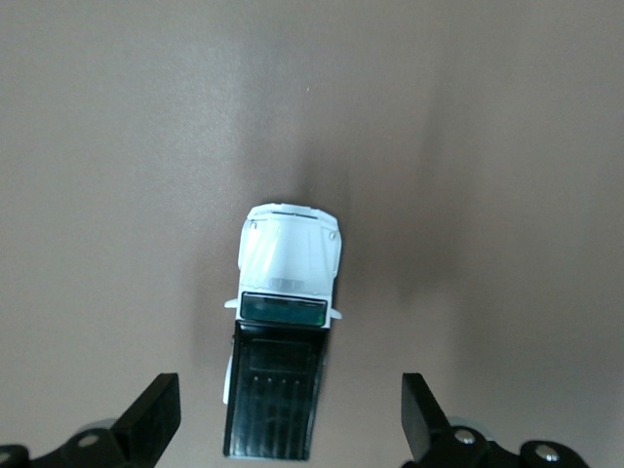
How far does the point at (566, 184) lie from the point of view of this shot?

21.4 centimeters.

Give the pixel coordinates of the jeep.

(285, 292)

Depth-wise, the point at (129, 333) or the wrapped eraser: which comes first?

Not in view.

